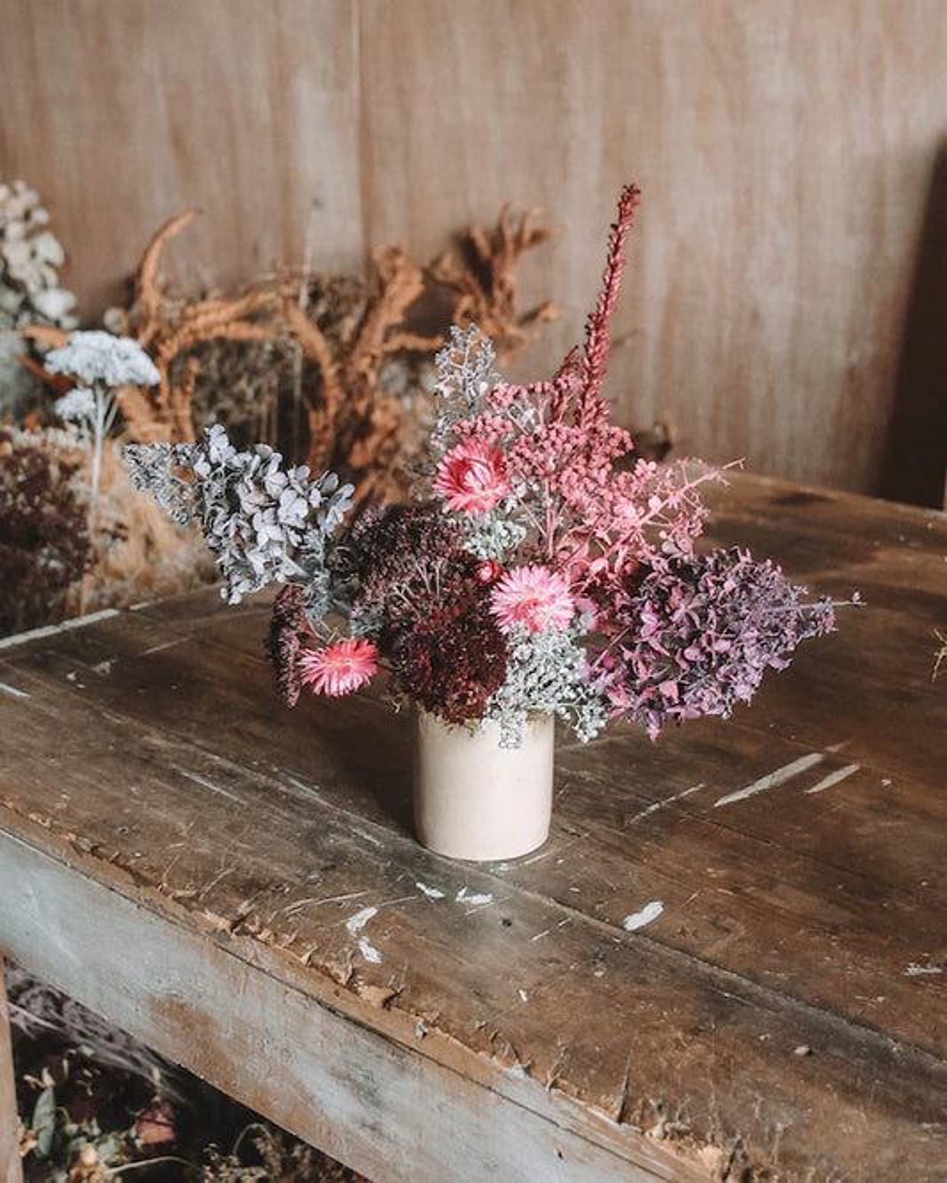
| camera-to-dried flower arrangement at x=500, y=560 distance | 110.4cm |
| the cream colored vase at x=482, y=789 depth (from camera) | 115.3cm |
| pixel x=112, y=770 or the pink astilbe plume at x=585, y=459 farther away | pixel x=112, y=770 |
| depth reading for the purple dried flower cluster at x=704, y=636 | 103.3cm |
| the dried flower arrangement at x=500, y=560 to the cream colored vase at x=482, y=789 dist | 14.4cm |
